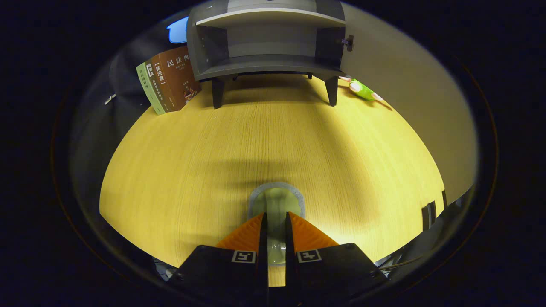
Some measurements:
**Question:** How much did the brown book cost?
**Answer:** The photo doesn't show the book's price, so I can't tell.

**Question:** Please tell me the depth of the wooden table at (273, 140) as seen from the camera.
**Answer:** 12.7 centimetres

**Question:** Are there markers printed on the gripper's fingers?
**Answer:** Yes, black-and-white ones

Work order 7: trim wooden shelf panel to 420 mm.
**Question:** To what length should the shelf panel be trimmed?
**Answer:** The shelf panel should be trimmed to 420 mm.

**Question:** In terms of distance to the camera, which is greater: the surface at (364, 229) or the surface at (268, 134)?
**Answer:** the surface at (268, 134)

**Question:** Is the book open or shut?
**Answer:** Shut

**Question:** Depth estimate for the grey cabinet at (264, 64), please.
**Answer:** 11.4 centimetres

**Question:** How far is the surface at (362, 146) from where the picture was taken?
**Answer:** 12.6 centimetres

